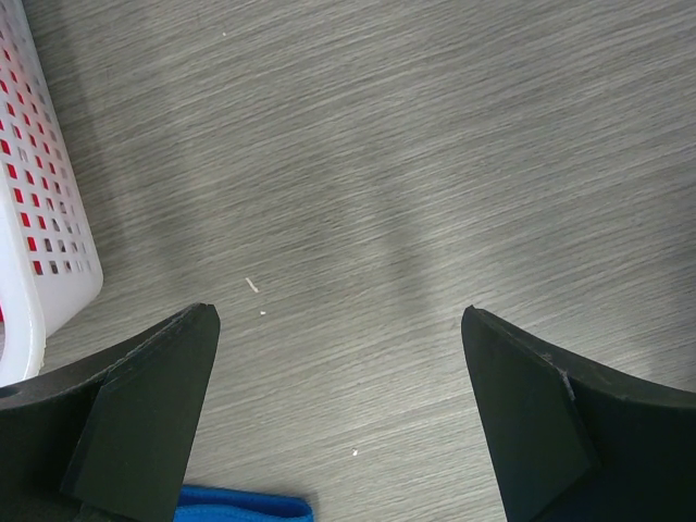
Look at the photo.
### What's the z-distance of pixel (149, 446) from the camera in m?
0.099

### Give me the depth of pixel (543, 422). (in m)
0.091

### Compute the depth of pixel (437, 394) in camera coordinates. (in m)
0.254

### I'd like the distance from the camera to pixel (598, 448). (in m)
0.072

